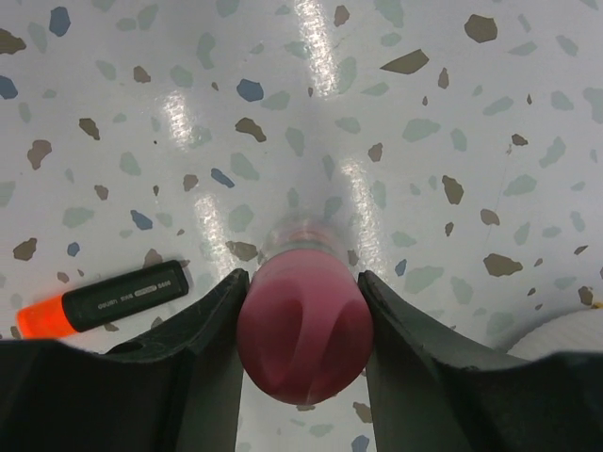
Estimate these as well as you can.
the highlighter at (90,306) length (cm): 11
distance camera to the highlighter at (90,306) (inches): 9
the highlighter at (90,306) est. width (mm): 25
